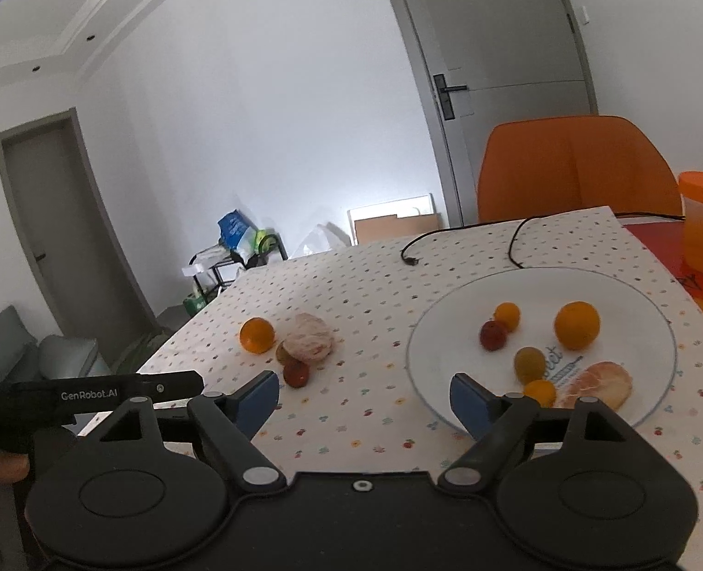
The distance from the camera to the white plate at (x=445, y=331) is 28.3 centimetres.
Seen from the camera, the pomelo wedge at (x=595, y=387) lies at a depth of 17.4 centimetres.
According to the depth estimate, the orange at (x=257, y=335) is 37.6 centimetres from the camera.
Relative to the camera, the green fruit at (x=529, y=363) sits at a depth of 21.9 centimetres.
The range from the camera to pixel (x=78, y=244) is 200.5 centimetres.
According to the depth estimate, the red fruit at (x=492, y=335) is 26.6 centimetres from the camera.
